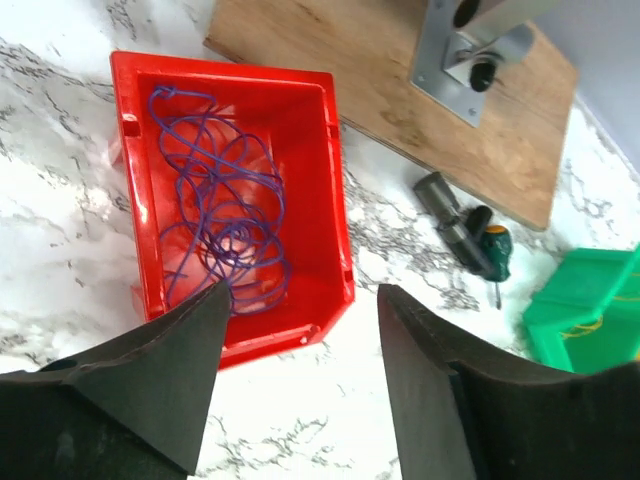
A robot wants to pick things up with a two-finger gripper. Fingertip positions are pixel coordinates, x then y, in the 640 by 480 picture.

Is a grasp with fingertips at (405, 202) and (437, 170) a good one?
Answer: Yes

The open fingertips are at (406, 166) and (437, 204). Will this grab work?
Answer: No

